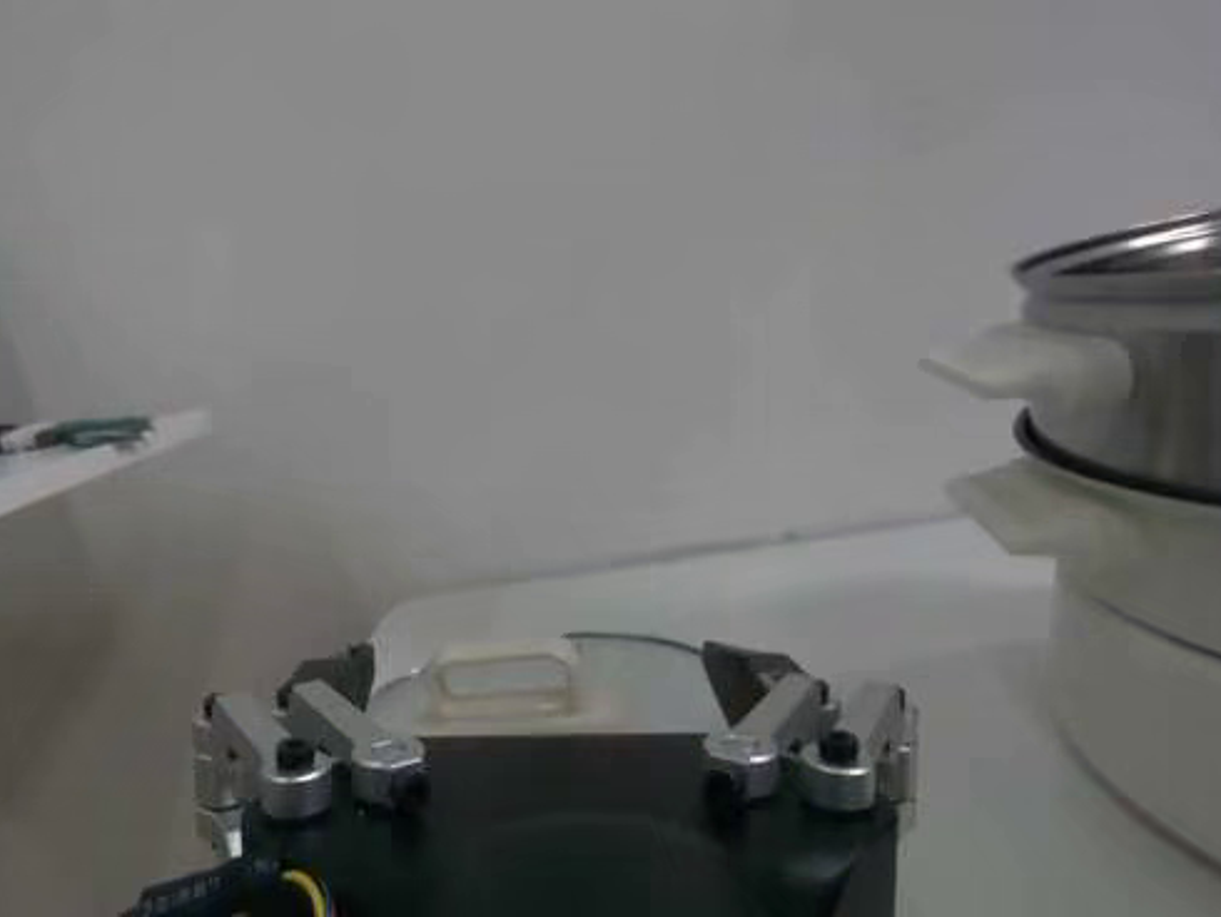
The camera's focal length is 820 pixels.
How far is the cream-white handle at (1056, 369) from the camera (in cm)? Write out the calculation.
Actual size ≈ 6.9 cm
Edges: (947, 351), (1132, 382)
Size in pixels = sqrt((1132 - 947)^2 + (382 - 351)^2) = 188 px
Depth = focal length * actual size / size in pixels = 820 * 6.9 / 188 = 30.1 cm
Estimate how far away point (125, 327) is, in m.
0.733
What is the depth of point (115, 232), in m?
0.714
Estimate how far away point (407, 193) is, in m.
0.667
